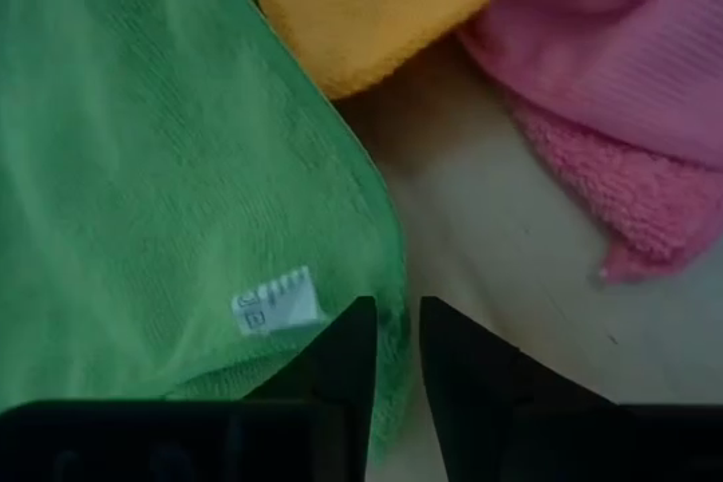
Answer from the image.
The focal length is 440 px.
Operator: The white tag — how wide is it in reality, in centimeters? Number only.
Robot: 1.4
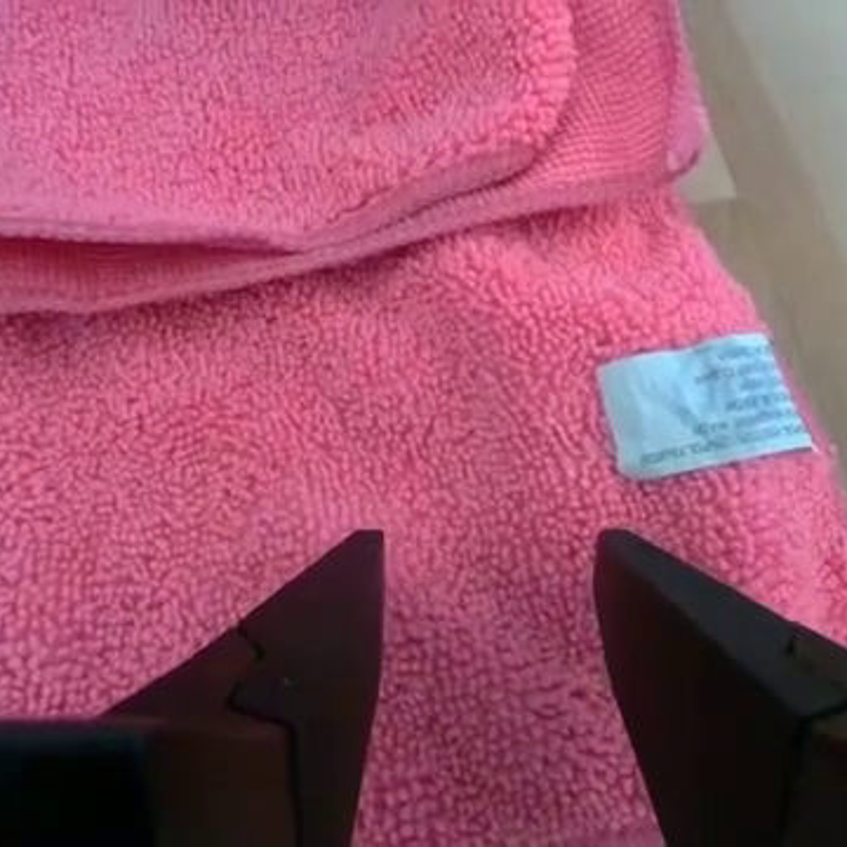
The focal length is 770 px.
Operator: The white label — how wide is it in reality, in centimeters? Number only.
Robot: 1.9
